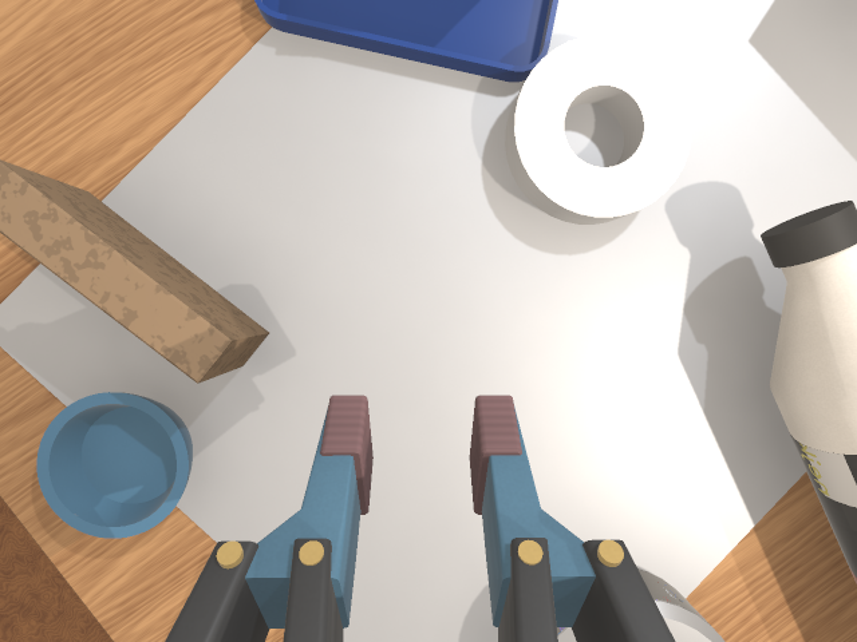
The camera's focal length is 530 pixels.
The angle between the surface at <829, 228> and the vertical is 74°.
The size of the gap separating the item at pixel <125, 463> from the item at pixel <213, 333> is 3 cm.
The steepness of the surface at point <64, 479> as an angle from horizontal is 75°.
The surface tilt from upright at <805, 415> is 7°.
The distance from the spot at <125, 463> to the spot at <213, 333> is 9 cm.
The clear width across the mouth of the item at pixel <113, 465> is 5 cm.
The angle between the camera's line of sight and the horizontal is 87°.
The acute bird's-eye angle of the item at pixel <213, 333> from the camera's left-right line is 39°.
